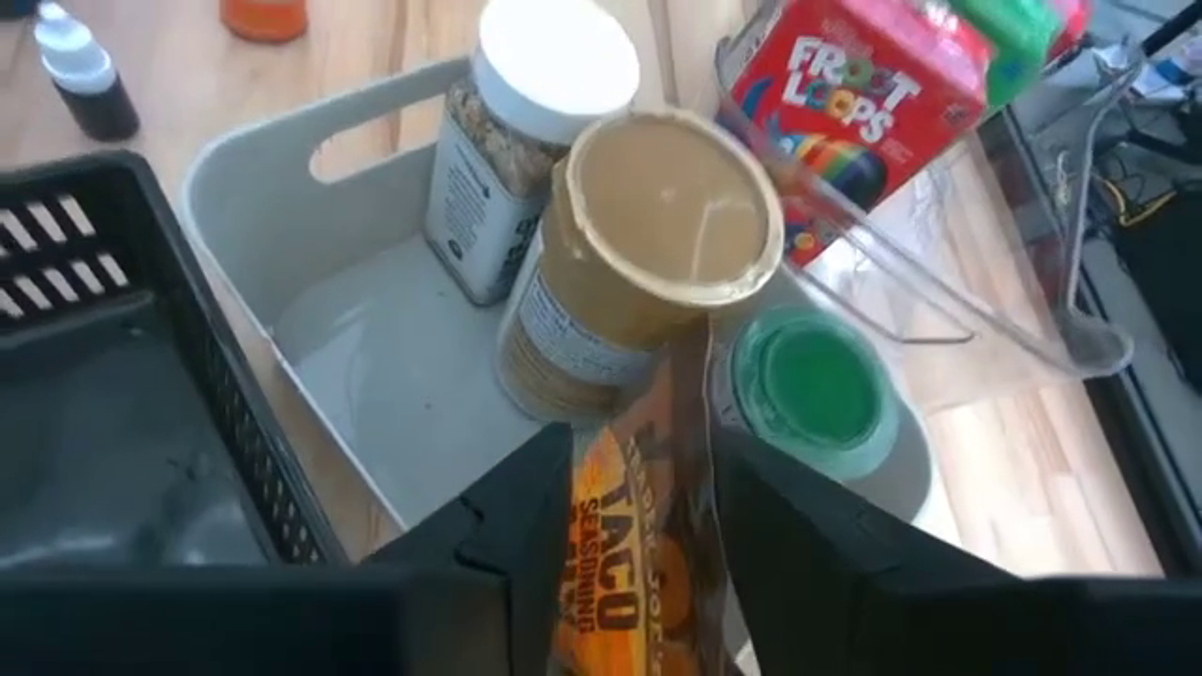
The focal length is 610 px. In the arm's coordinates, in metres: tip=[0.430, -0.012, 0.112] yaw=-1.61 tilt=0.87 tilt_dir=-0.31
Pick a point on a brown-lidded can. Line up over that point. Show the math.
Brown-lidded can: pixel (658, 250)
Going straight down, the gripper lands at: (619, 472)
Gap right in the picture ≈ 0.007 m
Gap up in the picture ≈ 0.050 m
Picture right, in the arm's axes = (cos(yaw), sin(yaw)) = (cos(-1.61), sin(-1.61)) = (-0.039, -0.999)
Picture up, in the arm's axes = (-sin(yaw), cos(yaw)) = (0.999, -0.039)
Move = gap right · picture right + gap up · picture up = 0.007 · (-0.039, -0.999) + 0.050 · (0.999, -0.039) = (0.050, -0.009) m
New position = tip + move = (0.430, -0.012) + (0.050, -0.009) = (0.480, -0.021) m
Distance to move = √(0.050² + (-0.009)²) = 0.051 m
Already lined up (within 0.02 m)? 0.051 ≥ 0.02, so no
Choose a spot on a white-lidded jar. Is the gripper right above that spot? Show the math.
White-lidded jar: pixel (553, 77)
Going straight down, the gripper lands at: (619, 472)
Gap right in the picture ≈ -0.021 m
Gap up in the picture ≈ 0.098 m
Picture right, in the arm's axes = (cos(yaw), sin(yaw)) = (cos(-1.61), sin(-1.61)) = (-0.039, -0.999)
Picture up, in the arm's axes = (-sin(yaw), cos(yaw)) = (0.999, -0.039)
Move = gap right · picture right + gap up · picture up = -0.021 · (-0.039, -0.999) + 0.098 · (0.999, -0.039) = (0.099, 0.017) m
New position = tip + move = (0.430, -0.012) + (0.099, 0.017) = (0.529, 0.005) m
Distance to move = √(0.099² + 0.017²) = 0.100 m
Lined up (within 0.02 m)? 0.100 ≥ 0.02, so no
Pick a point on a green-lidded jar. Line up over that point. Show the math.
Green-lidded jar: pixel (802, 391)
Going straight down, the gripper lands at: (619, 472)
Gap right in the picture ≈ 0.043 m
Gap up in the picture ≈ 0.021 m
Picture right, in the arm's axes = (cos(yaw), sin(yaw)) = (cos(-1.61), sin(-1.61)) = (-0.039, -0.999)
Picture up, in the arm's axes = (-sin(yaw), cos(yaw)) = (0.999, -0.039)
Move = gap right · picture right + gap up · picture up = 0.043 · (-0.039, -0.999) + 0.021 · (0.999, -0.039) = (0.019, -0.044) m
New position = tip + move = (0.430, -0.012) + (0.019, -0.044) = (0.449, -0.056) m
Distance to move = √(0.019² + (-0.044)²) = 0.048 m
Already lined up (within 0.02 m)? 0.048 ≥ 0.02, so no
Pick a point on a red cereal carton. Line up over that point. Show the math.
Red cereal carton: pixel (857, 91)
Going straight down, the gripper lands at: (619, 472)
Gap right in the picture ≈ 0.088 m
Gap up in the picture ≈ 0.140 m
Picture right, in the arm's axes = (cos(yaw), sin(yaw)) = (cos(-1.61), sin(-1.61)) = (-0.039, -0.999)
Picture up, in the arm's axes = (-sin(yaw), cos(yaw)) = (0.999, -0.039)
Move = gap right · picture right + gap up · picture up = 0.088 · (-0.039, -0.999) + 0.140 · (0.999, -0.039) = (0.136, -0.093) m
New position = tip + move = (0.430, -0.012) + (0.136, -0.093) = (0.566, -0.105) m
Distance to move = √(0.136² + (-0.093)²) = 0.165 m
Already lined up (within 0.02 m)? 0.165 ≥ 0.02, so no
